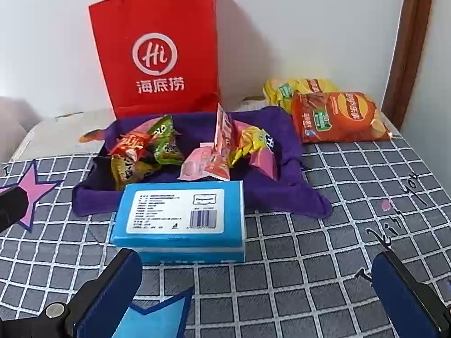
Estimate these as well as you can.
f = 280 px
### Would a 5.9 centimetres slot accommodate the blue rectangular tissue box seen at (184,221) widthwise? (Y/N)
N.

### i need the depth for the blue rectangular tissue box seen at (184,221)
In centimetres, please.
30.1 centimetres.

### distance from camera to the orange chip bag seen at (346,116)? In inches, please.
19.6 inches.

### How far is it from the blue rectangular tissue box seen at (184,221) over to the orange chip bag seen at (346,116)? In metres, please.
0.353 metres.

